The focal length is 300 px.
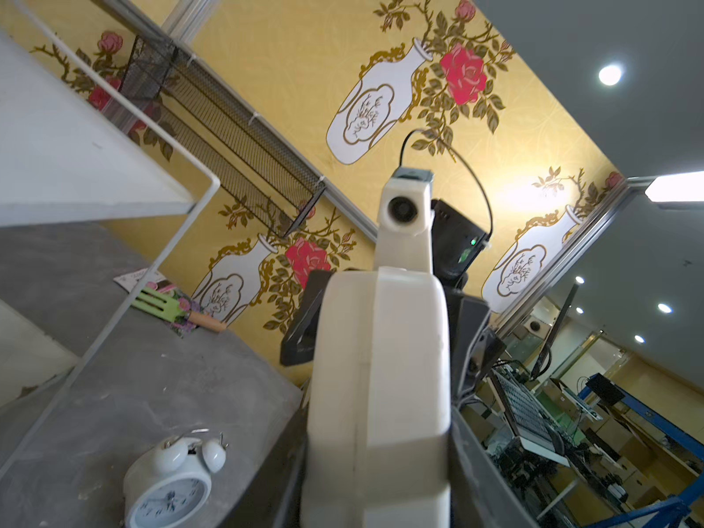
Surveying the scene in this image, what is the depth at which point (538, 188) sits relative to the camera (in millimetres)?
749

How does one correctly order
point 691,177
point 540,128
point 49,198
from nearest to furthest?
point 49,198, point 691,177, point 540,128

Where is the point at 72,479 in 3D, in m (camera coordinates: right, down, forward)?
(-0.305, 0.221, 0.347)

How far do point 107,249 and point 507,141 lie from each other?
962 mm

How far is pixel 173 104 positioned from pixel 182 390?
60.6 cm

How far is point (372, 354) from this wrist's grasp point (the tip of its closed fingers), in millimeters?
26

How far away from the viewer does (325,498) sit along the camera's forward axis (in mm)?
77

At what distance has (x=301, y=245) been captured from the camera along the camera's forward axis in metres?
0.777

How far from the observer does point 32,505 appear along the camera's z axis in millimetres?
314

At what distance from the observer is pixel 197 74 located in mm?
687

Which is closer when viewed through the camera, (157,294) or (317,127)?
(157,294)

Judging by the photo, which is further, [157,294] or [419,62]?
[419,62]

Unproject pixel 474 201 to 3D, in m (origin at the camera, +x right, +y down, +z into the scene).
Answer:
(0.324, -0.154, 0.756)

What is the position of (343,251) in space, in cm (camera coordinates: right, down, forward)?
(-1.9, -3.2, 77.9)

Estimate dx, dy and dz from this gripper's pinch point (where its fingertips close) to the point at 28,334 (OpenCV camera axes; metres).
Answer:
(-0.272, 0.006, 0.164)

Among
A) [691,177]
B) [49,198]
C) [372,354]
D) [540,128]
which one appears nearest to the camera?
[372,354]

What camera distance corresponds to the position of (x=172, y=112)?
2.360 feet

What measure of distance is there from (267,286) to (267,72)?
49.5 centimetres

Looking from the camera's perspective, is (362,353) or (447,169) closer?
(362,353)

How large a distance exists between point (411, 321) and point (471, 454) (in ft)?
0.113

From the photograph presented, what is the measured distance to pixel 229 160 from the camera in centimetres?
73.0

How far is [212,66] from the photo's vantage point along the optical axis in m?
0.712

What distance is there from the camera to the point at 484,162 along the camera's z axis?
743mm

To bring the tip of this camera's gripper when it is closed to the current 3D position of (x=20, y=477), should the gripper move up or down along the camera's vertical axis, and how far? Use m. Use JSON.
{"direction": "down", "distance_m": 0.153}

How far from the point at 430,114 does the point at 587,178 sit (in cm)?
45.1

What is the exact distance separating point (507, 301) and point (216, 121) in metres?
0.863

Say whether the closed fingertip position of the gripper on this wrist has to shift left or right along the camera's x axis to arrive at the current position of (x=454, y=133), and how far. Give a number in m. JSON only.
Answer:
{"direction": "right", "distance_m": 0.259}
